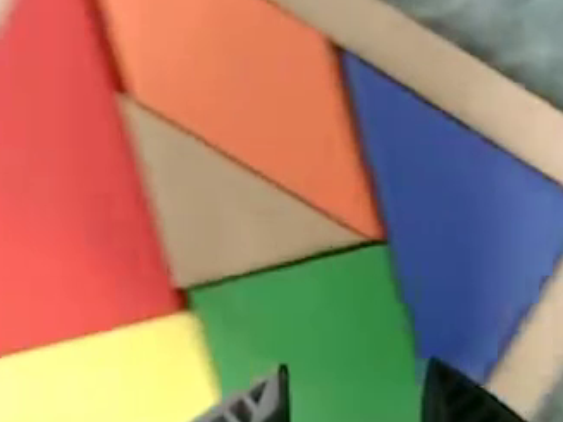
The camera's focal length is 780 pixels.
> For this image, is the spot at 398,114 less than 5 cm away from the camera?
No
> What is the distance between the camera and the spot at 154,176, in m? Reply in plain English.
From the viewpoint of this photo, the spot at 154,176 is 0.126 m away.
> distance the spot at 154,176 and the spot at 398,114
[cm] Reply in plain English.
The spot at 398,114 lies at a distance from the spot at 154,176 of about 3.9 cm.
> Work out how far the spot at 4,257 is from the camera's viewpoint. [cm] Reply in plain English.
The spot at 4,257 has a depth from the camera of 13.3 cm.
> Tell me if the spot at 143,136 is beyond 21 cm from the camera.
No
